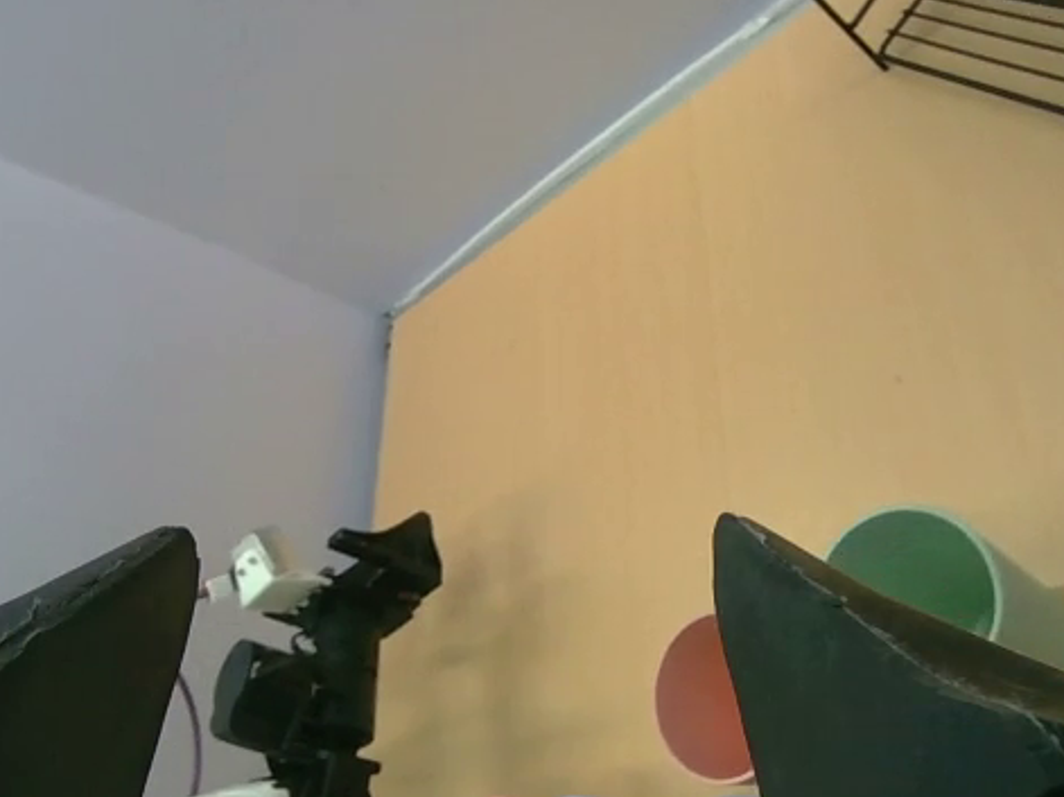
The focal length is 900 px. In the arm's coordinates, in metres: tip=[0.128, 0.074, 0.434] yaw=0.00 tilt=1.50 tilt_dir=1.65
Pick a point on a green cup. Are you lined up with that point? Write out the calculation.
Green cup: pixel (918, 556)
Going straight down, the gripper lands: right of the picture
Gap right in the picture: about -0.066 m
Gap up in the picture: about 0.112 m
Picture right, in the arm's axes = (cos(yaw), sin(yaw)) = (cos(0.00), sin(0.00)) = (1.000, 0.000)
Picture up, in the arm's axes = (-sin(yaw), cos(yaw)) = (0.000, 1.000)
Move = gap right * picture right + gap up * picture up = -0.066 * (1.000, 0.000) + 0.112 * (0.000, 1.000) = (-0.066, 0.112) m
New position = tip + move = (0.128, 0.074) + (-0.066, 0.112) = (0.062, 0.186) m
Distance to move = sqrt((-0.066)^2 + 0.112^2) = 0.130 m
Lined up (within 0.02 m)? 0.130 >= 0.02, so no
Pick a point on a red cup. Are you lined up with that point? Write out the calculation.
Red cup: pixel (696, 710)
Going straight down, the gripper lands: right of the picture
Gap right in the picture: about -0.201 m
Gap up in the picture: about 0.070 m
Picture right, in the arm's axes = (cos(yaw), sin(yaw)) = (cos(0.00), sin(0.00)) = (1.000, 0.000)
Picture up, in the arm's axes = (-sin(yaw), cos(yaw)) = (0.000, 1.000)
Move = gap right * picture right + gap up * picture up = -0.201 * (1.000, 0.000) + 0.070 * (0.000, 1.000) = (-0.201, 0.070) m
New position = tip + move = (0.128, 0.074) + (-0.201, 0.070) = (-0.073, 0.144) m
Distance to move = sqrt((-0.201)^2 + 0.070^2) = 0.213 m
Lined up (within 0.02 m)? 0.213 >= 0.02, so no
